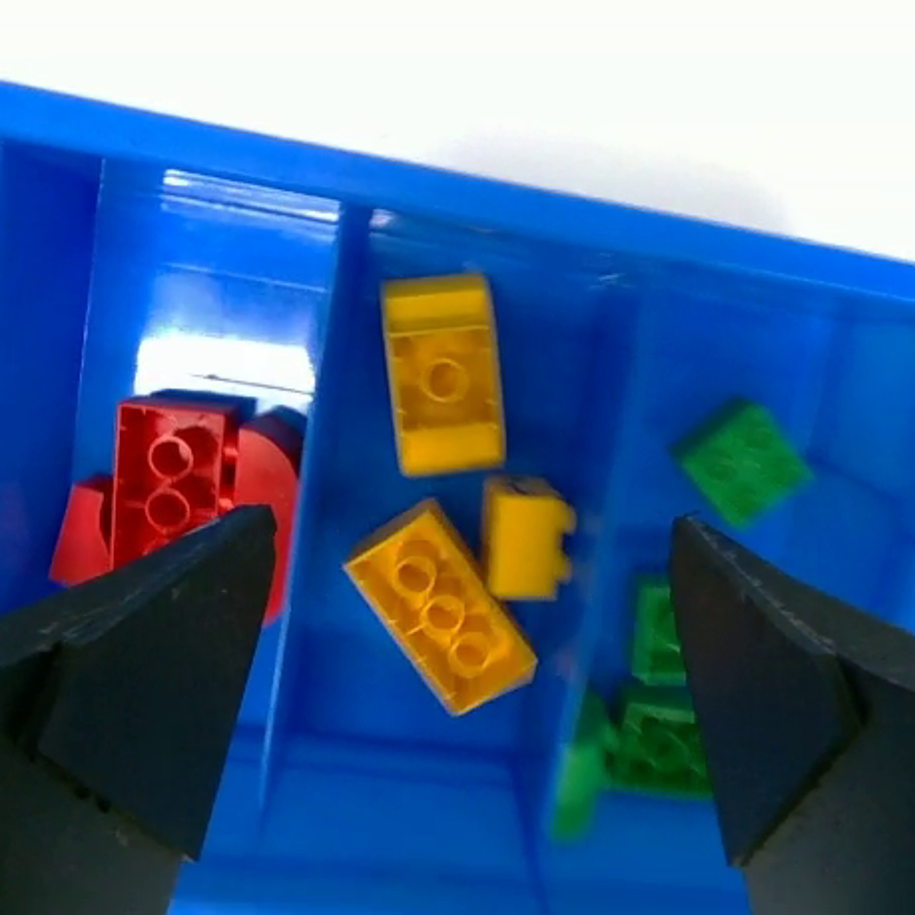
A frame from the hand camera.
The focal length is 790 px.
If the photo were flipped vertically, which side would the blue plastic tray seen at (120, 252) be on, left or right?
Left
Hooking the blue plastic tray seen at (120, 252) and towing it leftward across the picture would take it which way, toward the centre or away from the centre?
Away from the centre
